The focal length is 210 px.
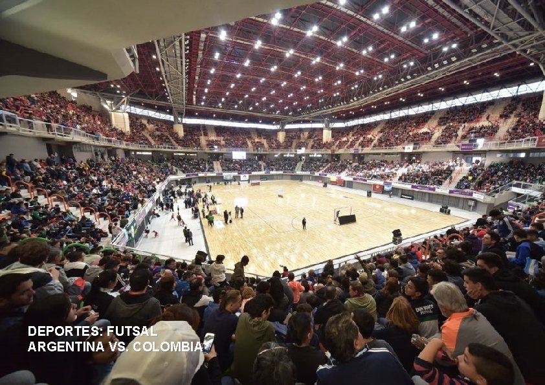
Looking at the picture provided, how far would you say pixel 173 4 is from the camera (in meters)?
2.40

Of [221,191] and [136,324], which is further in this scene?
[221,191]

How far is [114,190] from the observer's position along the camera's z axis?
14328 mm

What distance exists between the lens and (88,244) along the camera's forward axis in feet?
23.8

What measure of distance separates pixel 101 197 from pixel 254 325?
1478 cm

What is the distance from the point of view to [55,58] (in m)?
3.53

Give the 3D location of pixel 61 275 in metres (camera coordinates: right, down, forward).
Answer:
(-3.44, 1.36, 3.47)

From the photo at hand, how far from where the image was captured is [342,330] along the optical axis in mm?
1685

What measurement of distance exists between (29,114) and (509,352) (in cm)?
2062

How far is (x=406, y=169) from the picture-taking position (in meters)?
31.0

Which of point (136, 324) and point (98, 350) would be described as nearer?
point (98, 350)

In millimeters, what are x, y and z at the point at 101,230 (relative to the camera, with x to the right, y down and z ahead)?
(-7283, 1597, 9070)

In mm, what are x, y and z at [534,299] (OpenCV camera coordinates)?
(3096, 1263, 2521)

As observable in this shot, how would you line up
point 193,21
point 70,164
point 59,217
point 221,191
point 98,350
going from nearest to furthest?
point 98,350 → point 193,21 → point 59,217 → point 70,164 → point 221,191

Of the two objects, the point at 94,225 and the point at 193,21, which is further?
the point at 94,225

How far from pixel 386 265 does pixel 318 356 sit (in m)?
6.04

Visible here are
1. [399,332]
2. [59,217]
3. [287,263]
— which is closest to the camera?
[399,332]

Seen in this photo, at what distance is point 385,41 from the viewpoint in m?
16.5

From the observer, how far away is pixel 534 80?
79.2ft

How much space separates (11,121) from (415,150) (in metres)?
38.5

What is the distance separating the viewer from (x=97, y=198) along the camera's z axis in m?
12.5

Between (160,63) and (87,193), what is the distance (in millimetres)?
10568

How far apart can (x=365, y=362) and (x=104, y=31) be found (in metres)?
4.68
